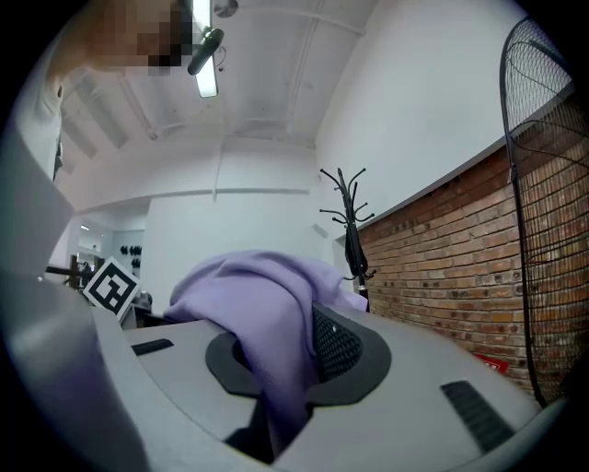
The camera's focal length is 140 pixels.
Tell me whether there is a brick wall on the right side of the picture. Yes, there is.
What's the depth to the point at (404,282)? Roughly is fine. 3 feet
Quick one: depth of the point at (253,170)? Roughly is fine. 6 feet
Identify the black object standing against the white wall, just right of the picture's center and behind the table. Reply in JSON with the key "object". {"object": "coat rack"}
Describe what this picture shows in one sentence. A fisheye view of an indoor room shows a piece of purple fabric draped over a black-and-grey object in the foreground, with a coat rack, white walls, a brick wall section and a person with a pixelated face at the upper left.
